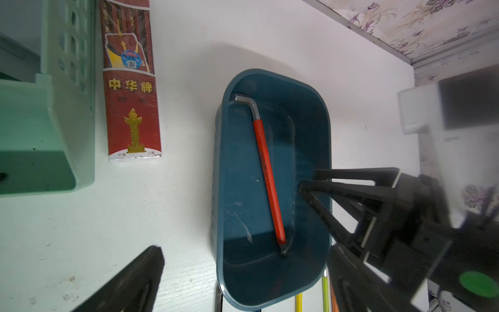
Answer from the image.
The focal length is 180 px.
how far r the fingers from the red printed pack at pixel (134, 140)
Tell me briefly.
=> That's about 160 mm.
